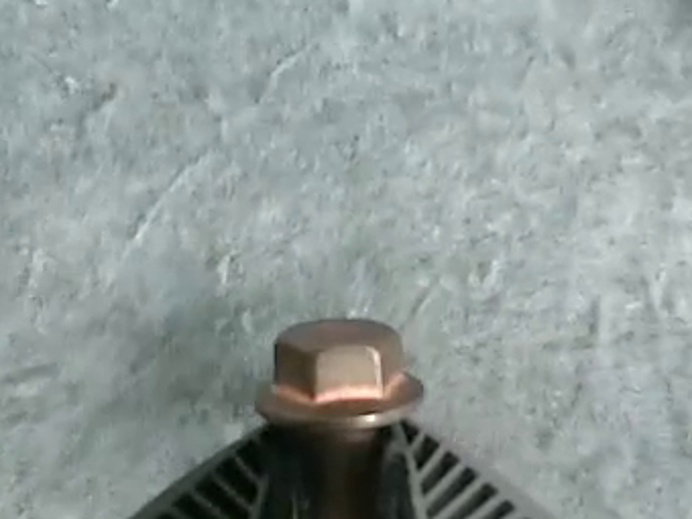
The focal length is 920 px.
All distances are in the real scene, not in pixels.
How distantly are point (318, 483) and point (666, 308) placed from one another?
191 millimetres

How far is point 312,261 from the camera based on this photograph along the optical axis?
275 mm

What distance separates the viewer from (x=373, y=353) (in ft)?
0.39

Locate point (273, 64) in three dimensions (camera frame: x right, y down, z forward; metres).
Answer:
(-0.022, -0.059, 0.280)

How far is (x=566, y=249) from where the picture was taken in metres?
0.28

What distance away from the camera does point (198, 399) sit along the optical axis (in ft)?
0.89

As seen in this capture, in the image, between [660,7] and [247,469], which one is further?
[660,7]

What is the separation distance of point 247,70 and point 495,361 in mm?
115

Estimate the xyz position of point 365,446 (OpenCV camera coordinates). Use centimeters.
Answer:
(0.2, 2.4, 11.6)

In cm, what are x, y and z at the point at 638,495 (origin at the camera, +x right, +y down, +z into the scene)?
(8.8, 7.1, 27.2)

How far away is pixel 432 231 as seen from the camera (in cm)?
27.7

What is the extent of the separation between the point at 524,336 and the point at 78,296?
13.3 centimetres

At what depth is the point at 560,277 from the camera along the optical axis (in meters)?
0.28

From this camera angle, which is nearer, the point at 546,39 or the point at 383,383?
the point at 383,383

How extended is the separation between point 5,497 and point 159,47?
0.14 meters

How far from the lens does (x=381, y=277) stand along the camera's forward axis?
0.28 m

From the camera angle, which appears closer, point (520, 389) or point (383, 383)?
point (383, 383)

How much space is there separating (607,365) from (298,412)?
181 millimetres

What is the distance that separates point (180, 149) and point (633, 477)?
16.8 cm

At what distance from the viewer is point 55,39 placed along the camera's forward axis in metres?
0.28

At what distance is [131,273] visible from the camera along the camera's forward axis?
273 mm
